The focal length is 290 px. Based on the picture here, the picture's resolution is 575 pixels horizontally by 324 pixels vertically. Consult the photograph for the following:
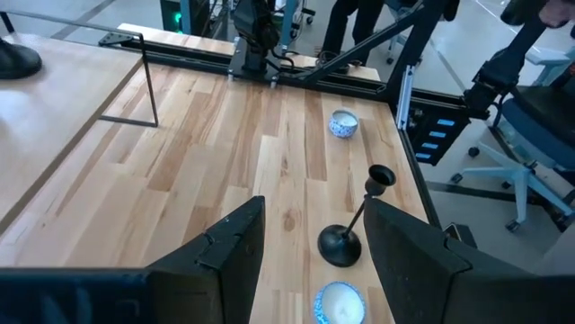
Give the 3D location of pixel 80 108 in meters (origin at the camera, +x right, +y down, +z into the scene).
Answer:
(-0.262, -0.071, 0.360)

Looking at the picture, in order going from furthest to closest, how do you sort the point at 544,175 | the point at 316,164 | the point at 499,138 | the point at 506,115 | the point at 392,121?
1. the point at 499,138
2. the point at 544,175
3. the point at 506,115
4. the point at 392,121
5. the point at 316,164

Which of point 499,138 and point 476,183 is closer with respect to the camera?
point 476,183

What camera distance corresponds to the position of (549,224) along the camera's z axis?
6.209 ft

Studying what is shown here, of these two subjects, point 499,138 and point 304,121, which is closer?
point 304,121

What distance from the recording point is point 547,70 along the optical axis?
185.4 centimetres

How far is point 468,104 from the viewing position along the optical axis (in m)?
0.81

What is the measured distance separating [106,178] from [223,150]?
0.654 ft

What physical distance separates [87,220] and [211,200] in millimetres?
176

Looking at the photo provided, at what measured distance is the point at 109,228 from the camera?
41.5cm

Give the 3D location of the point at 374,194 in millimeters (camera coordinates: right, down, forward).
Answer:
(100, 35, 344)

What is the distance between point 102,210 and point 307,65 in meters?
0.64

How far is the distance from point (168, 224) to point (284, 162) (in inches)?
9.30

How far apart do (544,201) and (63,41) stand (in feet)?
8.92

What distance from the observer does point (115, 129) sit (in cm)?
55.0

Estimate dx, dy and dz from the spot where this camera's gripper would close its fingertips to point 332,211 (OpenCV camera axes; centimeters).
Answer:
(6.5, 6.2, 39.4)

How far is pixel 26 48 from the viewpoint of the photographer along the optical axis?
1.309 ft

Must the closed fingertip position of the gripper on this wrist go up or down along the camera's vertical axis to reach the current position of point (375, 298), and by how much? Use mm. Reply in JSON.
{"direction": "down", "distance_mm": 170}

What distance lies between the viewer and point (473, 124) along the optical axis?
2.64m

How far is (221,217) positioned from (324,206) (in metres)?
0.18

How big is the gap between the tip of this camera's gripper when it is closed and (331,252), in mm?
347

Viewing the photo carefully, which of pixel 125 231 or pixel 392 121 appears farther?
pixel 392 121

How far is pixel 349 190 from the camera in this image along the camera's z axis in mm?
544

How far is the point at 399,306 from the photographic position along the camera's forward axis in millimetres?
80

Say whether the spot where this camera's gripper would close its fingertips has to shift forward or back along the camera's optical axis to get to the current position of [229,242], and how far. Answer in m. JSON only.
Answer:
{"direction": "back", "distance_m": 0.039}

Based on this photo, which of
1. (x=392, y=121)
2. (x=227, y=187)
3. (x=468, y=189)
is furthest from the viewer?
(x=468, y=189)

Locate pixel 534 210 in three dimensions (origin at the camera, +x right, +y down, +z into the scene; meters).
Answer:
(1.673, 0.309, 1.966)
